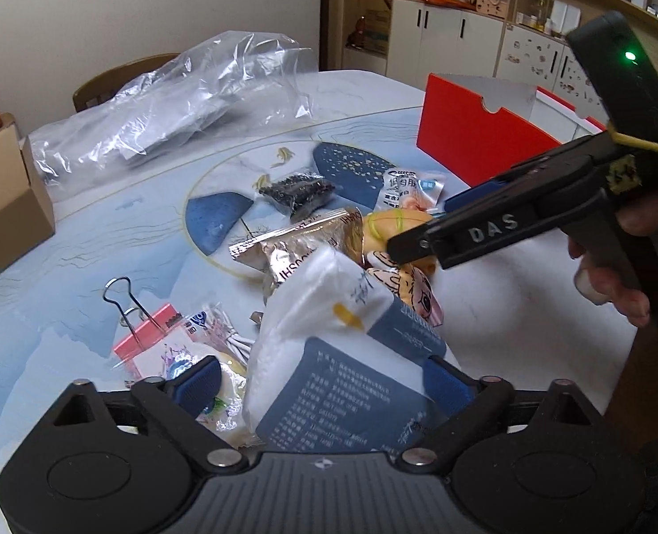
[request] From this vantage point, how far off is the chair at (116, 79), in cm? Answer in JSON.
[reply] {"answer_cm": 85.3}
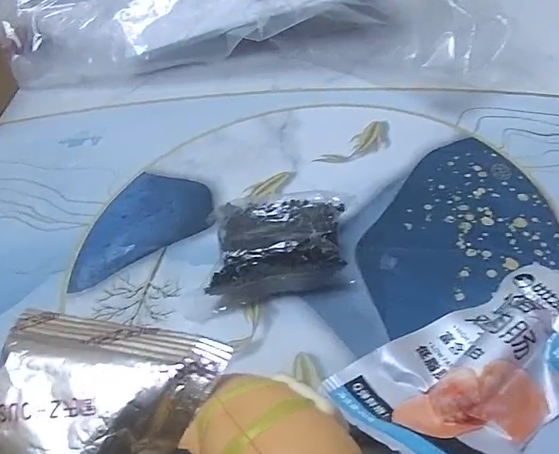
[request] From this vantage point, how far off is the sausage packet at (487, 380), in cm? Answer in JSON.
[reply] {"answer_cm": 19.0}
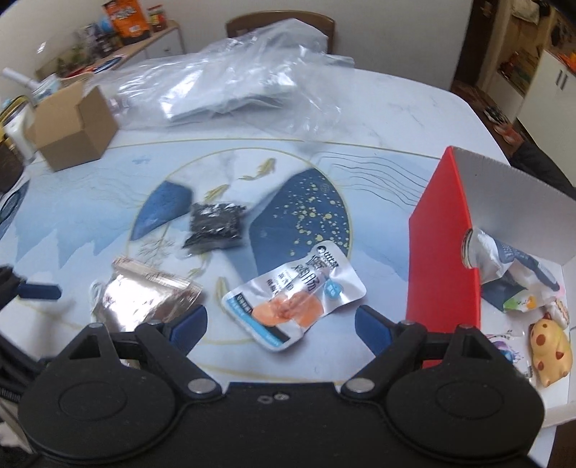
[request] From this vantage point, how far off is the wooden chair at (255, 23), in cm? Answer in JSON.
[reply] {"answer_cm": 83.1}
